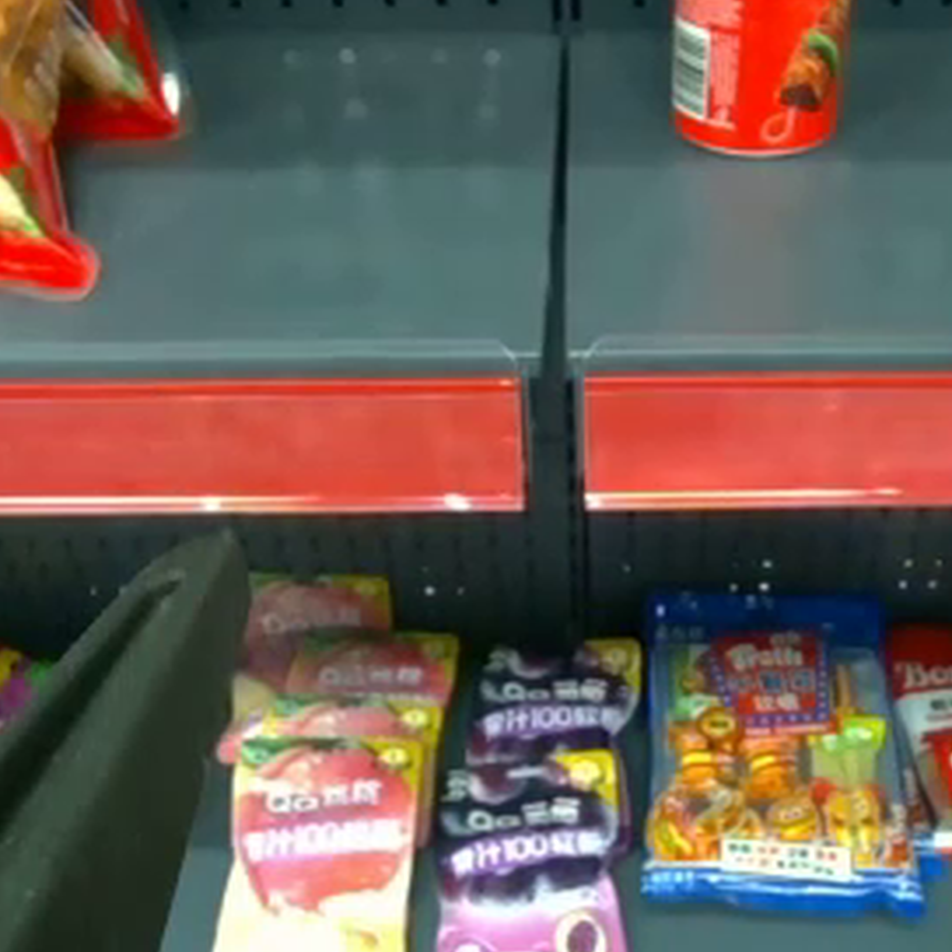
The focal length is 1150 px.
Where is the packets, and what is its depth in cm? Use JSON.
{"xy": [771, 768], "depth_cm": 68.3}
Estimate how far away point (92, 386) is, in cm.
33.4
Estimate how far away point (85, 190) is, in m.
0.425
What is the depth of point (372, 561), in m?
0.782
